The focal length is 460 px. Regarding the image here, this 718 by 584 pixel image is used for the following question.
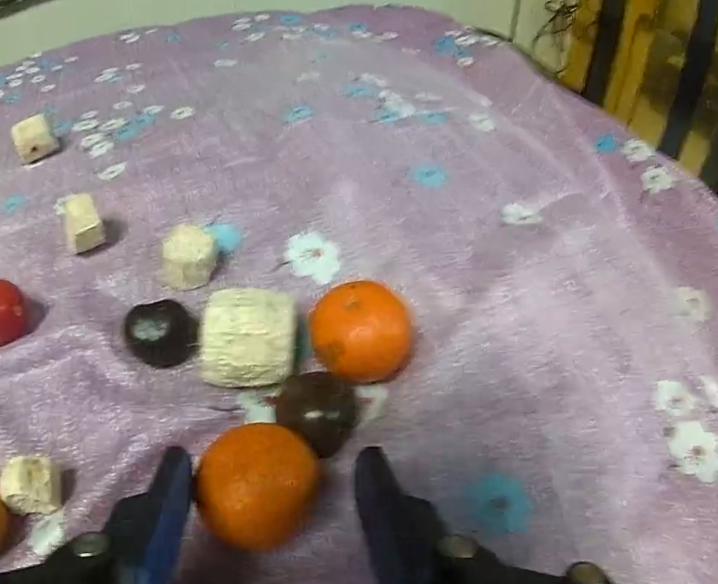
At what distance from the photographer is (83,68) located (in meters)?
0.423

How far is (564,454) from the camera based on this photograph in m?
0.133

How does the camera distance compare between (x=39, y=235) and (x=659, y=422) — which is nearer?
(x=659, y=422)

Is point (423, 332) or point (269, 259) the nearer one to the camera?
point (423, 332)

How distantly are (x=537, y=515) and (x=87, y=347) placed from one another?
170mm

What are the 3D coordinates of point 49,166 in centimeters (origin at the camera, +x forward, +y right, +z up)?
(25.0, -20.4, 9.3)

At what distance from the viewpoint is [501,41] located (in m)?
0.418

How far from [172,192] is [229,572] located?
19.0 cm

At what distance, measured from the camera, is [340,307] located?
0.146 metres

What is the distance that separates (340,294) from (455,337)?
4.4cm

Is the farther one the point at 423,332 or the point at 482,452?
the point at 423,332

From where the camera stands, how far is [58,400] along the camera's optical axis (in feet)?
0.437

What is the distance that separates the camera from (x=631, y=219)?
0.250 meters

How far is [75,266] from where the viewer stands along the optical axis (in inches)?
7.18

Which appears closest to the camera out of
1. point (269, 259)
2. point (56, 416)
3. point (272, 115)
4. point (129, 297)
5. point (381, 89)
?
point (56, 416)

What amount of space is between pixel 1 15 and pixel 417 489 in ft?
4.923

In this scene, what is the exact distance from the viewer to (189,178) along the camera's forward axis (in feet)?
0.772

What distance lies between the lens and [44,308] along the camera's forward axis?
16.2cm

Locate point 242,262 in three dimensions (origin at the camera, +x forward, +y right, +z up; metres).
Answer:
(0.190, -0.049, 0.013)

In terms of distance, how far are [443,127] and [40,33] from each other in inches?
50.72

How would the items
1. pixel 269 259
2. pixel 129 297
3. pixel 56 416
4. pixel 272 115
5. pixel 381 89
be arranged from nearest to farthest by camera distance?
pixel 56 416
pixel 129 297
pixel 269 259
pixel 272 115
pixel 381 89

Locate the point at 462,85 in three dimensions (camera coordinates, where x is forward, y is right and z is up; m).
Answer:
(0.372, 0.098, 0.184)

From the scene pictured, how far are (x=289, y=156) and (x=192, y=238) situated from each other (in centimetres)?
9.0
